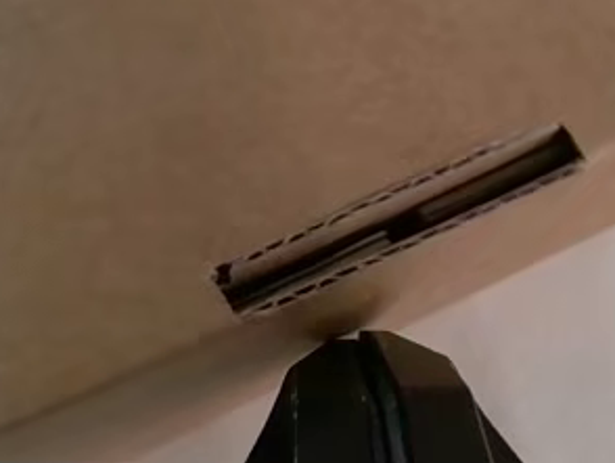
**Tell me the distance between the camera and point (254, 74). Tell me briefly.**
Approximately 7.4 cm.

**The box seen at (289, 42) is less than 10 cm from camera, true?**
yes

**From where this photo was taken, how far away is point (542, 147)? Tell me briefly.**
Approximately 7.5 cm.

